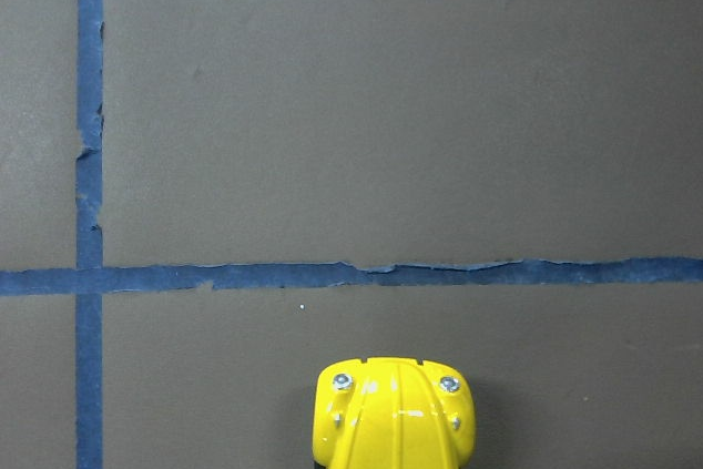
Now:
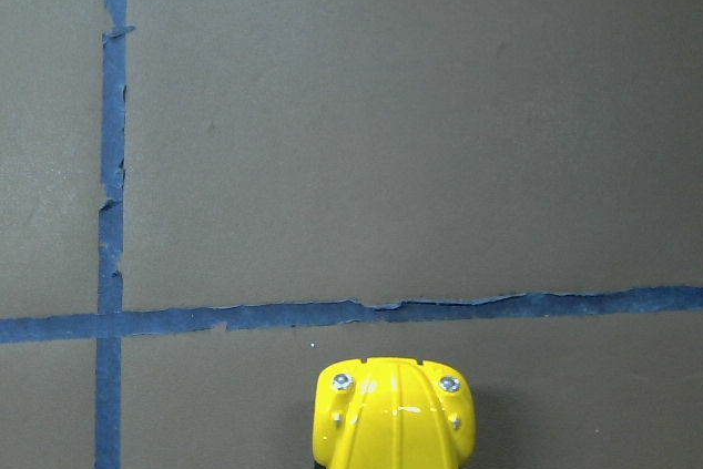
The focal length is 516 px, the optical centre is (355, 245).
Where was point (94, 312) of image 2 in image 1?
[73, 267]
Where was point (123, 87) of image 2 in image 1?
[101, 24]
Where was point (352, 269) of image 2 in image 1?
[344, 230]
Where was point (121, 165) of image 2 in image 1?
[99, 111]
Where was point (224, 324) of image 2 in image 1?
[210, 283]
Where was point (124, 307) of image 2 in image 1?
[105, 263]
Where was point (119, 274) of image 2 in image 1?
[98, 228]
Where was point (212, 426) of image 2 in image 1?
[197, 386]
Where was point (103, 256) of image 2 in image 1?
[81, 208]
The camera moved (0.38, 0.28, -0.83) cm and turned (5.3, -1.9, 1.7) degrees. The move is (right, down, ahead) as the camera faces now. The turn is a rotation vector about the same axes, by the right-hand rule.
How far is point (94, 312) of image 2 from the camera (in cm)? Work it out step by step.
Match in image 1: (73, 267)
Lens distortion: small
Corrected for the turn = (73, 267) rotated by (-5.3, 1.9, -1.7) degrees = (94, 322)
Shift in y = 322 - 312 = 10 px
Pixels from centre = 322 - 245 = 77 px
Depth = (focal length × move down - pixels from centre × move ahead) / shift = (516 × 0.28 - 77 × (-0.83)) / 10 = (144.48 - (-63.91)) / 10 = 208.39 / 10 = 20.8 cm
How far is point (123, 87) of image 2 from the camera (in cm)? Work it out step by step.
Match in image 1: (101, 24)
Lens distortion: small
Corrected for the turn = (101, 24) rotated by (-5.3, 1.9, -1.7) degrees = (124, 88)
Shift in x = 124 - 123 = 1 px, too small to triangulate
Estimated depth ≈ 22.2 cm
